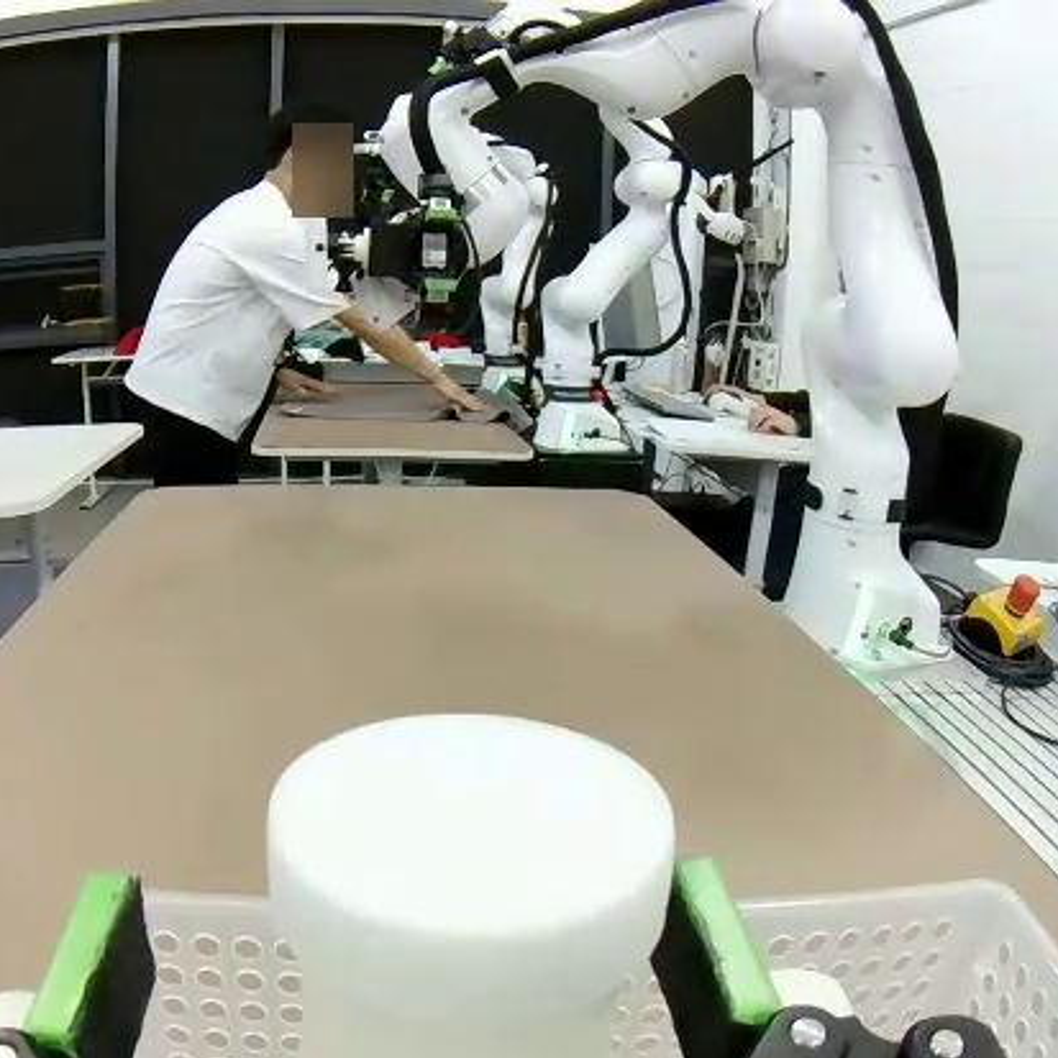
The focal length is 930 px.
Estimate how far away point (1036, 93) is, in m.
2.401
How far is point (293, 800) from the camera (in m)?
0.117
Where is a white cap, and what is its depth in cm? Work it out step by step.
Pixel: (470, 869)
Endpoints: (270, 869), (672, 869)
Apparent size = 672 - 270 = 402 px
Real size ≈ 4.9 cm
Distance = focal length × real size / apparent size = 930 × 4.9 / 402 = 11.3 cm
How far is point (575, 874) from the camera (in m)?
0.104
